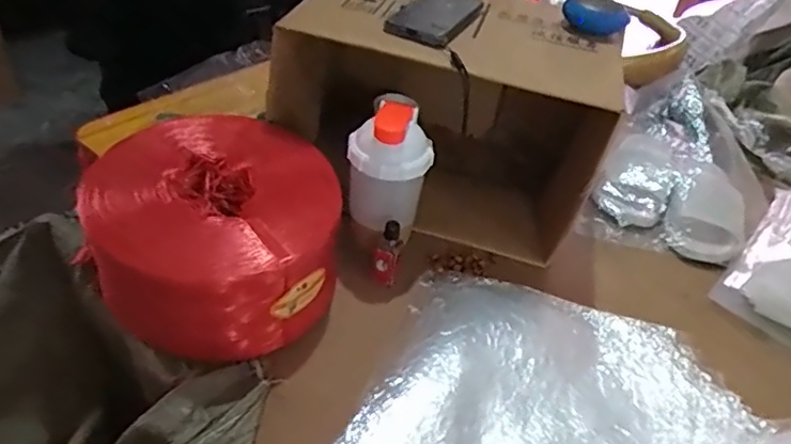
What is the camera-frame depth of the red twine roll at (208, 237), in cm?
67.0
